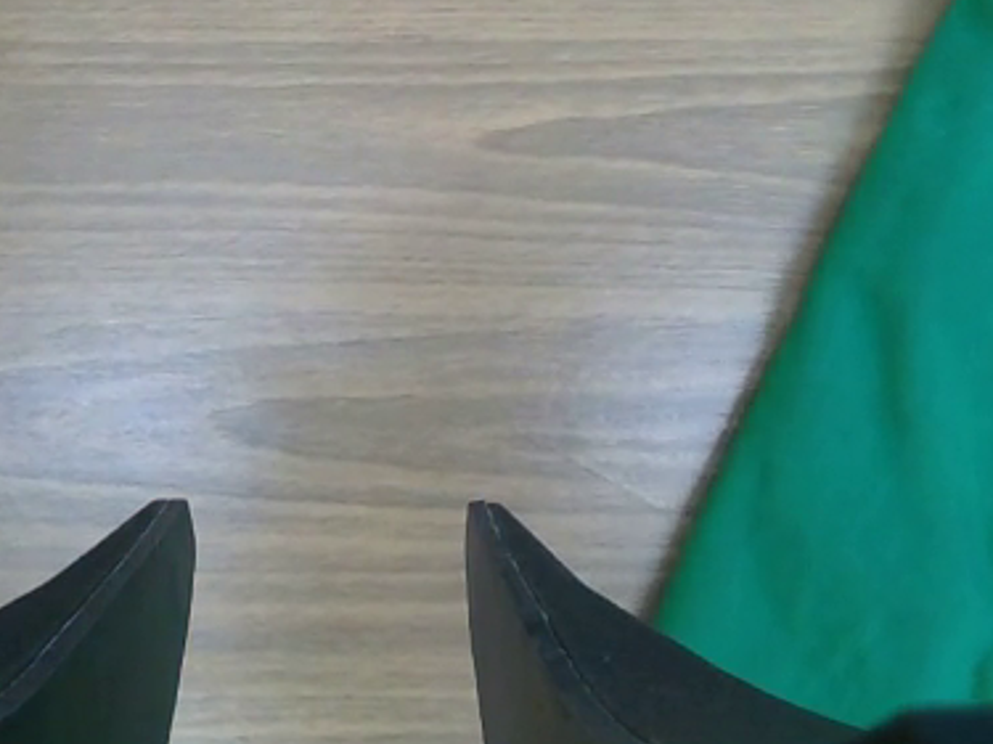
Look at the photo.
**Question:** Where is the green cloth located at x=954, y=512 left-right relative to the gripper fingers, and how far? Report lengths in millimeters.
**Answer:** 146 mm to the right.

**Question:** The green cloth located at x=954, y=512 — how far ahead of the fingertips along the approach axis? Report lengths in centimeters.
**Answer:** Approximately 5.4 cm.

